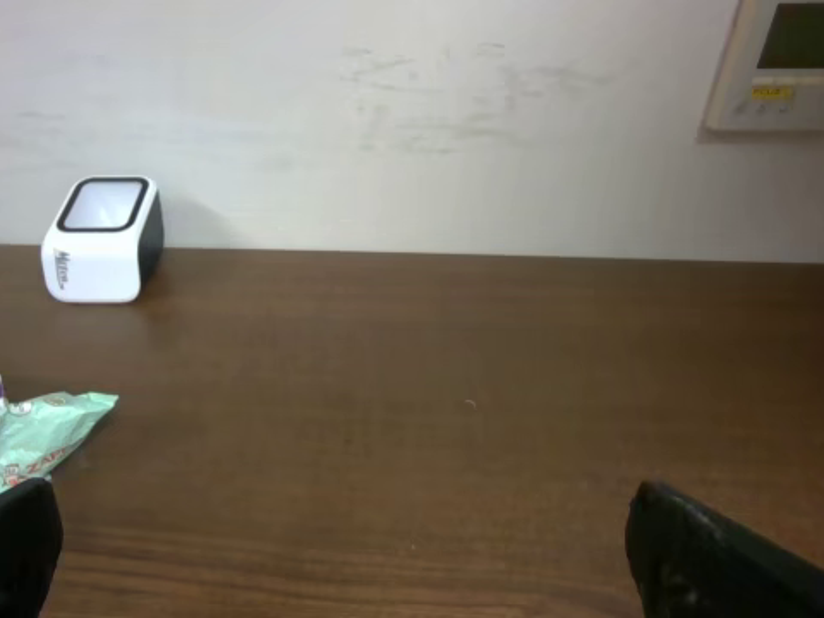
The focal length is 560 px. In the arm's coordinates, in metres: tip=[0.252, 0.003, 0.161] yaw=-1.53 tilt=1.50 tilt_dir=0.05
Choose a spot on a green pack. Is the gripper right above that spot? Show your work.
Green pack: at (9, 452)
Going straight down, the gripper lands: below the picture
Error right in the picture ≈ -0.192 m
Error up in the picture ≈ 0.174 m
Picture right, in the arm's axes = (cos(yaw), sin(yaw)) = (cos(-1.53), sin(-1.53)) = (0.041, -0.999)
Picture up, in the arm's axes = (-sin(yaw), cos(yaw)) = (0.999, 0.041)
Move = error right × picture right + error up × picture up = -0.192 × (0.041, -0.999) + 0.174 × (0.999, 0.041) = (0.166, 0.199) m
Target = tip + move = (0.252, 0.003) + (0.166, 0.199) = (0.418, 0.202) m
Distance to move = √(0.166² + 0.199²) = 0.259 m
Lined up (within 0.02 m)? 0.259 ≥ 0.02, so no
